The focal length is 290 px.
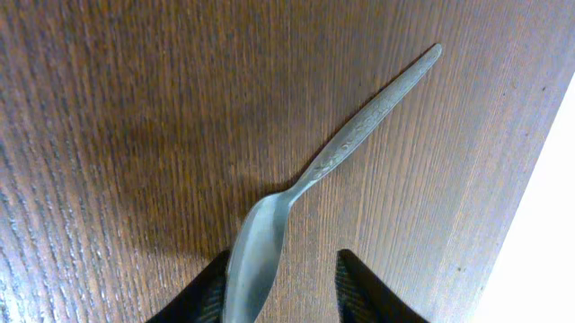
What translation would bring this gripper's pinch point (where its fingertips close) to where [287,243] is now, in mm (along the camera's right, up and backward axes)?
(0, 3, -16)

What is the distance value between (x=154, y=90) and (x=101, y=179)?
2.4 centimetres

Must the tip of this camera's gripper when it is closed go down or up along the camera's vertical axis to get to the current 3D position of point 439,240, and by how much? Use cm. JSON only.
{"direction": "down", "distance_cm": 2.1}

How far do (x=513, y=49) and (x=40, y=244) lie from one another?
22.0 cm

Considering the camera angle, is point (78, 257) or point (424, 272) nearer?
point (78, 257)

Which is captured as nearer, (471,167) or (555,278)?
(471,167)

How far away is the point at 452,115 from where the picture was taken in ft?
0.486

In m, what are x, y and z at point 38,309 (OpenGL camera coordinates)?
(-0.060, -0.035, -0.069)

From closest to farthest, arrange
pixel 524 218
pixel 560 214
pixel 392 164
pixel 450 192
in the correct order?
pixel 392 164, pixel 450 192, pixel 560 214, pixel 524 218

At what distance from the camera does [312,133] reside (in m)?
0.098

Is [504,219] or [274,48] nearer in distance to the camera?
[274,48]

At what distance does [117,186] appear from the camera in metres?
0.070

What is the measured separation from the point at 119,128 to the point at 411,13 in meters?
0.103

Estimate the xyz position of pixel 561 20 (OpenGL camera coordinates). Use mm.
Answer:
(172, 90, -183)

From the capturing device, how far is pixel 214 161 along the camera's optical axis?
82 mm

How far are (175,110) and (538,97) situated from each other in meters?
0.254

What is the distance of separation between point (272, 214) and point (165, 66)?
0.057 m

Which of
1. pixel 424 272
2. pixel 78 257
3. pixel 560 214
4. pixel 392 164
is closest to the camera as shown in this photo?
pixel 78 257

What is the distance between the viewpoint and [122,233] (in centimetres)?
7.4

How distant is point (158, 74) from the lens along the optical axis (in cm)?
6.6

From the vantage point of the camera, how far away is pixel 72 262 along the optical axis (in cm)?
7.0

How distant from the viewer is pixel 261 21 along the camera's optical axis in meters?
0.075

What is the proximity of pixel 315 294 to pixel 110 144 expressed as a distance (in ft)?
0.363

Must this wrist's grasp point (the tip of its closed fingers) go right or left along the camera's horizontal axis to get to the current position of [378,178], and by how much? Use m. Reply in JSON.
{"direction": "right", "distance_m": 0.041}

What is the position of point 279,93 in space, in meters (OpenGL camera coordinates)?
(-0.003, 0.020, -0.086)

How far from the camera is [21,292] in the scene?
0.216 feet

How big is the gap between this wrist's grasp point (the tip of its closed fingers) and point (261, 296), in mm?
26
